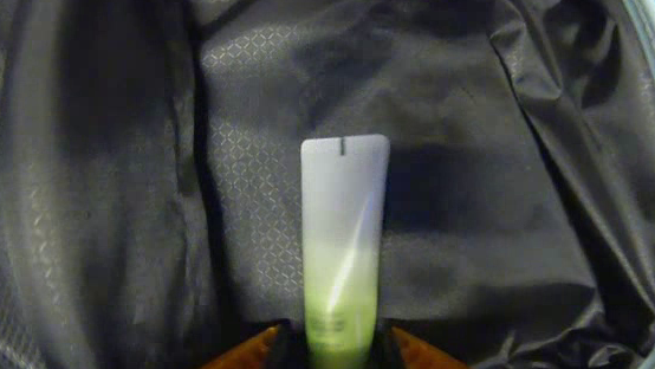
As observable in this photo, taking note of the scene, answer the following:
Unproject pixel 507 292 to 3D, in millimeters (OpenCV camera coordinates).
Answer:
(84, 57, 156)

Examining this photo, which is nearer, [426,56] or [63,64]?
[63,64]

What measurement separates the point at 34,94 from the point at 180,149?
2.23 inches

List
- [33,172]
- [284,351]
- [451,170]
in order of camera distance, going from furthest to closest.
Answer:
[451,170] > [284,351] > [33,172]

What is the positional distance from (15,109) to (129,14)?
52 millimetres

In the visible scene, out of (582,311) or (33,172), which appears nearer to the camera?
(33,172)

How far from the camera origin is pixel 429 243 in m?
0.156

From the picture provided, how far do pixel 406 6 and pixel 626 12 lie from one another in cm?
11.0

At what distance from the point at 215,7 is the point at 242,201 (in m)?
0.099

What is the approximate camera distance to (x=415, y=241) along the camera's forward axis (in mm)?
156

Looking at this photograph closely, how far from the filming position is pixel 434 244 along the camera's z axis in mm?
157

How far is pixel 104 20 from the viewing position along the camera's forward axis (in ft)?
0.301

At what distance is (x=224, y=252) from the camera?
0.483ft

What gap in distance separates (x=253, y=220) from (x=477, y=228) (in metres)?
0.098

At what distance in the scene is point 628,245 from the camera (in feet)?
0.455

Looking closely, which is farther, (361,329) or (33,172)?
(361,329)

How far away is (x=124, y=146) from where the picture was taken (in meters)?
0.099

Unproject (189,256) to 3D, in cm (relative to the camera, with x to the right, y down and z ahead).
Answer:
(-4.7, 2.8, 12.1)

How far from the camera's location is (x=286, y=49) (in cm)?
15.1

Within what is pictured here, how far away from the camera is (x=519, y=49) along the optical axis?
0.533ft

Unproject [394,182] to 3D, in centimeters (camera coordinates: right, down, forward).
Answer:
(2.8, -0.1, 15.4)

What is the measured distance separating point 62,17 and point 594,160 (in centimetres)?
22.4

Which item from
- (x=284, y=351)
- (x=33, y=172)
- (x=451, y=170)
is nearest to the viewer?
(x=33, y=172)
